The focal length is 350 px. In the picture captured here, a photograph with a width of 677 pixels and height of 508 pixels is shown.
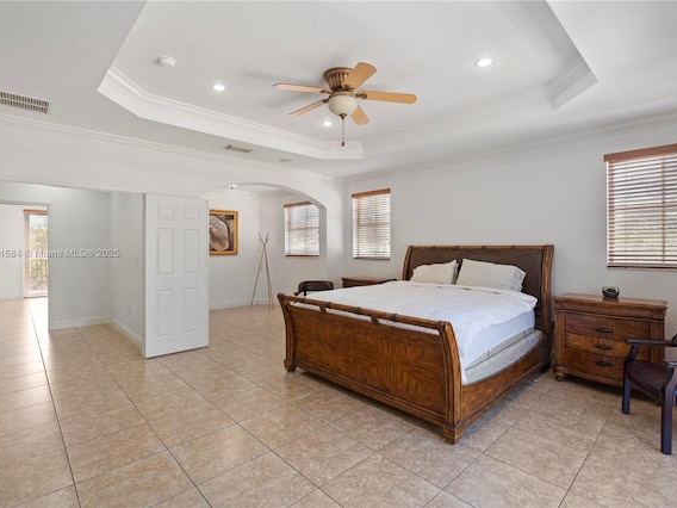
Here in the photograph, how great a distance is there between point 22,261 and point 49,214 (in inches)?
207

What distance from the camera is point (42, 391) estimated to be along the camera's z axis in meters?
3.42

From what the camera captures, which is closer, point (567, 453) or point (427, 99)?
point (567, 453)

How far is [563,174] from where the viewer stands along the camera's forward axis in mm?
3963

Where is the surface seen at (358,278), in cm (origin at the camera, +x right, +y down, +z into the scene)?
(34, 41, 594)

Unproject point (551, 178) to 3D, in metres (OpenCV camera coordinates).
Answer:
(2.50, -0.89, 4.05)

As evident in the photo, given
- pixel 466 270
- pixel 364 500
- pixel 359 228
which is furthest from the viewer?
pixel 359 228

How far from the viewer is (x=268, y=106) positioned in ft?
12.0

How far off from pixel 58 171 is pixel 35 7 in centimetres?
220

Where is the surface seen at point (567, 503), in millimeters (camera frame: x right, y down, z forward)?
(1201, 1305, 1802)

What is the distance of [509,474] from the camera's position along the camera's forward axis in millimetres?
2062

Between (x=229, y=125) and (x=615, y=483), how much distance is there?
14.6ft

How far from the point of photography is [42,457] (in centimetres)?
234

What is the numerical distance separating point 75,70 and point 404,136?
3310mm

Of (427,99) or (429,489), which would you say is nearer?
(429,489)

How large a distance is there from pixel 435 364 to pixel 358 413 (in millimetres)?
825

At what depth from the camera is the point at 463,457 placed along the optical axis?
7.37ft

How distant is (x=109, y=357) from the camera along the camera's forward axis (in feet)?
14.7

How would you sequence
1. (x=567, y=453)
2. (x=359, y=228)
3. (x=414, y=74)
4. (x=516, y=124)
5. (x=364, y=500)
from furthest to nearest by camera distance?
(x=359, y=228) > (x=516, y=124) > (x=414, y=74) > (x=567, y=453) > (x=364, y=500)

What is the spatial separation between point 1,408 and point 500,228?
541 centimetres

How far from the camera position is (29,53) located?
2.34 metres

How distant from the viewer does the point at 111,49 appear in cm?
232

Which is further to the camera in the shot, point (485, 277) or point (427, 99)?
point (485, 277)
